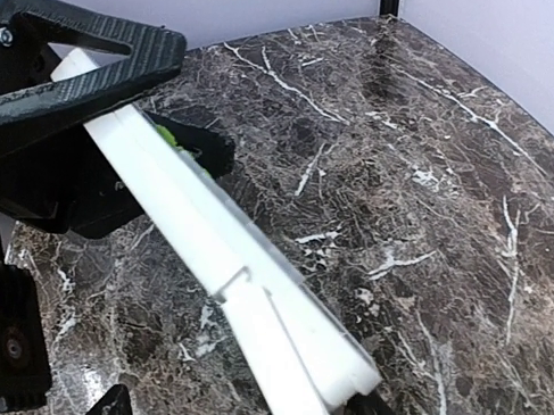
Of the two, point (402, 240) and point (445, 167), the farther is point (445, 167).
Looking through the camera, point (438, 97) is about 50 cm away.
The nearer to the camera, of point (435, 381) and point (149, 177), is point (149, 177).
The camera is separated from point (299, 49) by 59 cm.
